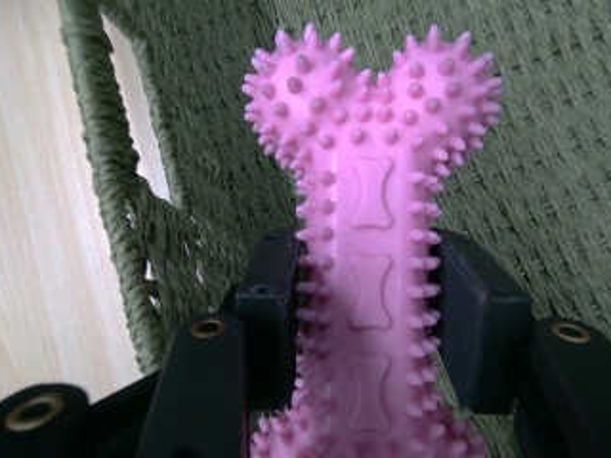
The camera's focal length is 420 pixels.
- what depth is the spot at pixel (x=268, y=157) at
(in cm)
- roughly 23.2 cm
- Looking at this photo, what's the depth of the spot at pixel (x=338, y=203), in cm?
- roughly 7.5 cm
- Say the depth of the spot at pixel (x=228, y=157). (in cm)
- roughly 23.7 cm
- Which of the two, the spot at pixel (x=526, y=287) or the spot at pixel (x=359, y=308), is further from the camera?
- the spot at pixel (x=526, y=287)
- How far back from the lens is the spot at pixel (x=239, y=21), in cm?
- roughly 25.1 cm
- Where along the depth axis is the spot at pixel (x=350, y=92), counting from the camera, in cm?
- roughly 7.6 cm
